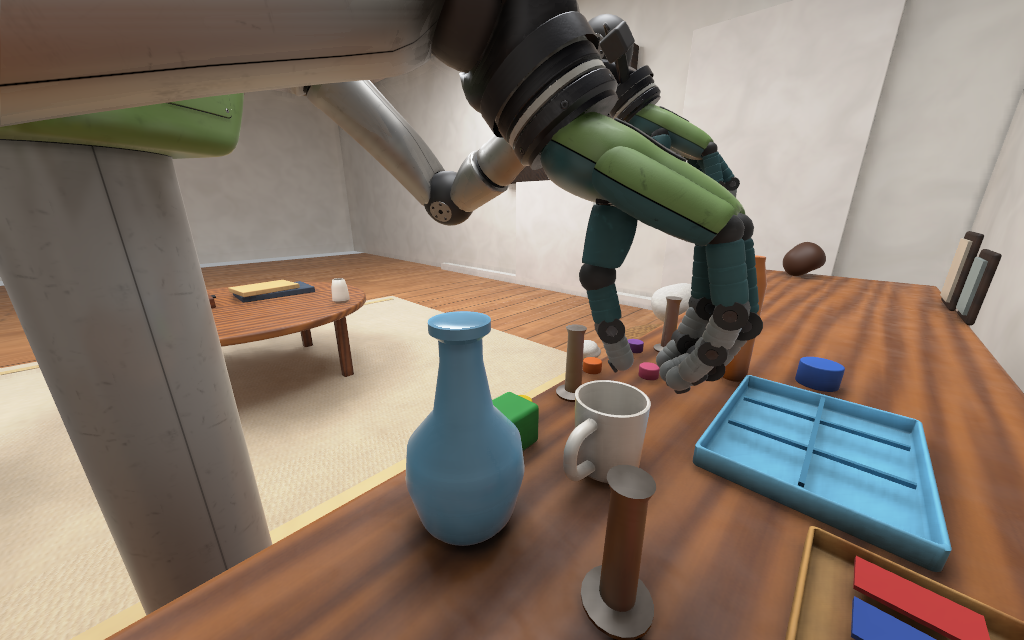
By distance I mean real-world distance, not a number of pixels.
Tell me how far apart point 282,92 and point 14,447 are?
7.36m

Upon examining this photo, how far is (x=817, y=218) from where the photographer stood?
2.57 meters

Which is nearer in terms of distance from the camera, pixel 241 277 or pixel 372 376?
pixel 372 376

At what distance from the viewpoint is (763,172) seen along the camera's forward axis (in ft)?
8.93

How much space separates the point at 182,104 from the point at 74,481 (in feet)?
5.87

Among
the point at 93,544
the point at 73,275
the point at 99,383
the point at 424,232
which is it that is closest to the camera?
the point at 73,275

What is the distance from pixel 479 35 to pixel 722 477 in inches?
15.01

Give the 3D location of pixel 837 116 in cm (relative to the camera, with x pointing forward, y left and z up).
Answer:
(238.9, -216.0, 135.0)

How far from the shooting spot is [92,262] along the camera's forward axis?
345 millimetres

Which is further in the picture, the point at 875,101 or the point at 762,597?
the point at 875,101

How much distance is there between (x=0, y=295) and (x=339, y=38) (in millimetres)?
7010

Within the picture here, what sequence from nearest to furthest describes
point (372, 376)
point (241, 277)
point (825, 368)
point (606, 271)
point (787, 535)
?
point (606, 271)
point (787, 535)
point (825, 368)
point (372, 376)
point (241, 277)

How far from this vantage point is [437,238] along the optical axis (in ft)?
19.46

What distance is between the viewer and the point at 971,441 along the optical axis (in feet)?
1.25

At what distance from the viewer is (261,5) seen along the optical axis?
0.354 feet

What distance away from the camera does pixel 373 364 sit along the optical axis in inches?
90.40

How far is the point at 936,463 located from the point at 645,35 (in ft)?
12.93

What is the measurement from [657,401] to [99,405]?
0.62m

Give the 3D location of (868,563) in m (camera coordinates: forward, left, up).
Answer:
(0.227, -0.225, -0.154)

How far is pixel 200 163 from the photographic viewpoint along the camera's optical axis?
19.941 feet

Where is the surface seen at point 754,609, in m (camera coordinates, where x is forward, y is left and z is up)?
(0.222, -0.149, -0.178)

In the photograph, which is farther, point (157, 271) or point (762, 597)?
point (157, 271)

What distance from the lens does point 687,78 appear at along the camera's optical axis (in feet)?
9.61
